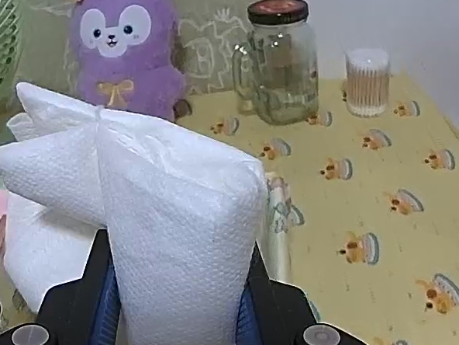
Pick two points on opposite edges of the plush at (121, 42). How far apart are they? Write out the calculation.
True span ≈ 12.9 cm
Edge pixels: (72, 49), (173, 36)
Apparent span = √((173 − 72)² + (49 − 36)²) = 102 px
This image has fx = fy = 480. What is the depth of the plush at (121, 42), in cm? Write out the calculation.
Depth = focal length × true span / apparent span = 480 × 12.9 / 102 = 60.7 cm
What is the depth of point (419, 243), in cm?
36.5
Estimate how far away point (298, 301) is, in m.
0.092
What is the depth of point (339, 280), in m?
0.352
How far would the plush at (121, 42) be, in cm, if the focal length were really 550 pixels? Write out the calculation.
Depth = focal length × true span / apparent span = 550 × 12.9 / 102 = 69.6 cm
